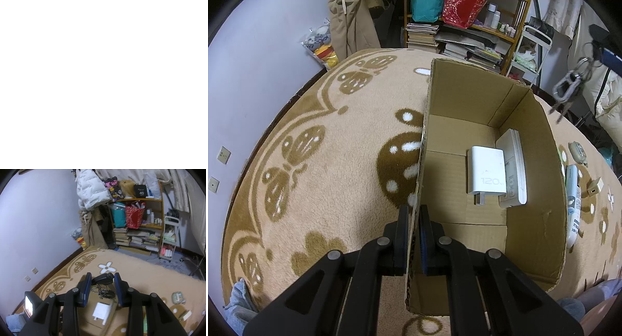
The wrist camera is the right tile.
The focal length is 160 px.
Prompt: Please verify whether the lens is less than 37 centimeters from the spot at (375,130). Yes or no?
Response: Yes

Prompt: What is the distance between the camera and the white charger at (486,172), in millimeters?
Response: Around 193 millimeters.

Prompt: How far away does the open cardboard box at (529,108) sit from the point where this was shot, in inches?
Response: 6.5 inches, roughly.

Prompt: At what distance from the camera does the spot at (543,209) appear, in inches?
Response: Close to 5.1 inches.

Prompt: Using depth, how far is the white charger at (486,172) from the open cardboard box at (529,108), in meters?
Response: Straight line: 0.111 meters.

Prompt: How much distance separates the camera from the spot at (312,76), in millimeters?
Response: 872 millimeters.

